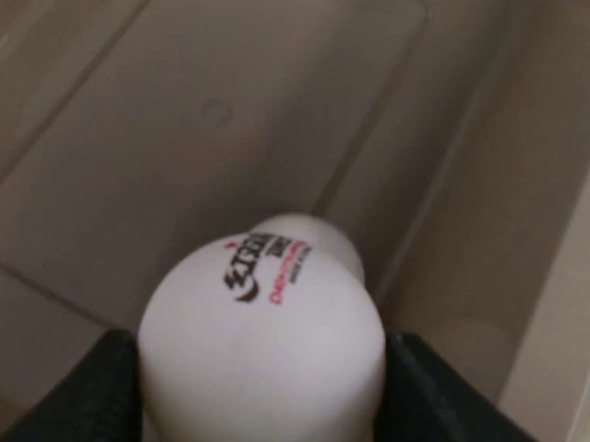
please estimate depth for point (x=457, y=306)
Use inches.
7.2 in or so.
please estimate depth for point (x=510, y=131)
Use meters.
Close to 0.230 m.
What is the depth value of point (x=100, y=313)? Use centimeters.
Around 22.6 cm.
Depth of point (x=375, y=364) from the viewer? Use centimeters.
10.9 cm, roughly.
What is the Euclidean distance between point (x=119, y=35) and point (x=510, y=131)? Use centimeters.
Estimated: 15.8 cm.
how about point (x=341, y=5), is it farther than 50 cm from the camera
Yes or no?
No.
